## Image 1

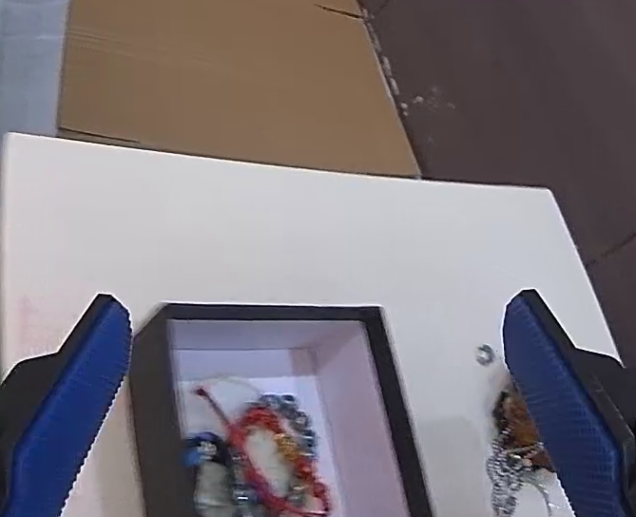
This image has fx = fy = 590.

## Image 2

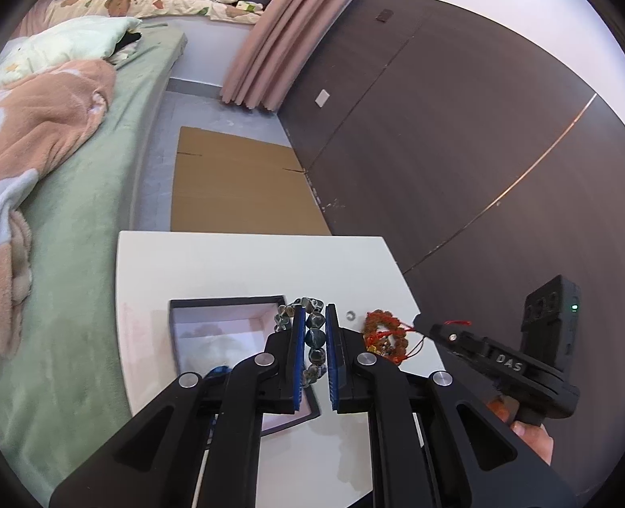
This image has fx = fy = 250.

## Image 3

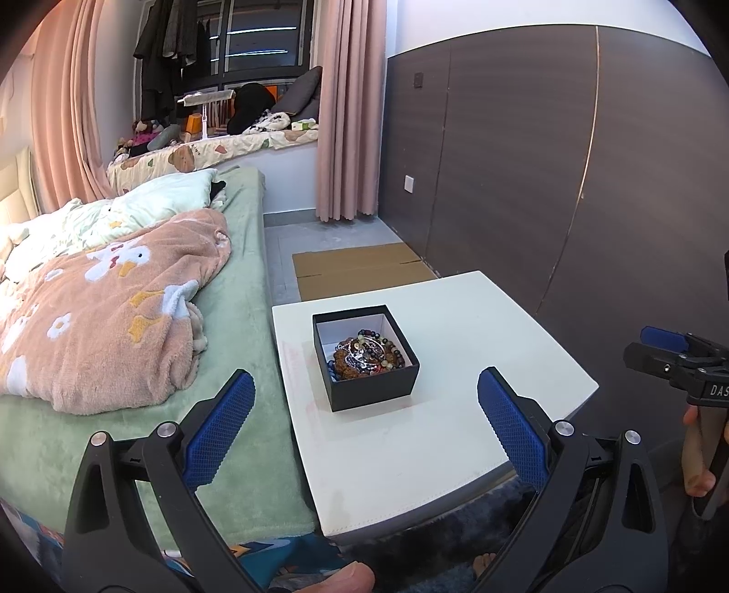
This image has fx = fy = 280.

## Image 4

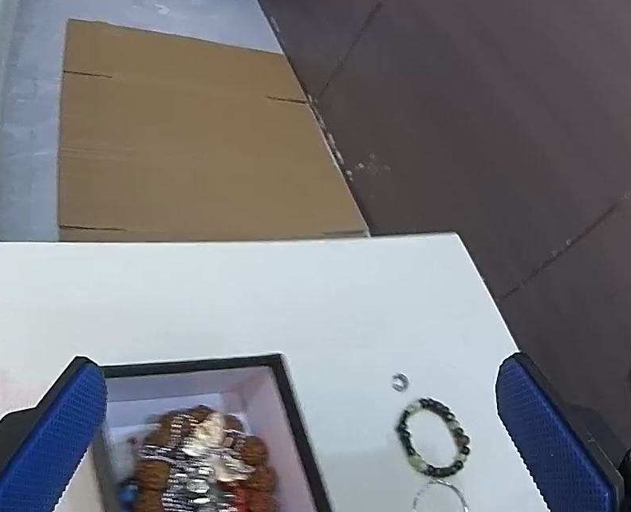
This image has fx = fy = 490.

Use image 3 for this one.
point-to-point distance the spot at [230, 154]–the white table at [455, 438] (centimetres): 185.7
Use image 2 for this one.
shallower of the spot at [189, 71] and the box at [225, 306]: box at [225, 306]
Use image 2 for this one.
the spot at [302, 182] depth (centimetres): 127.2
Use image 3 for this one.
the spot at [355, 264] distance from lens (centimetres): 148.4
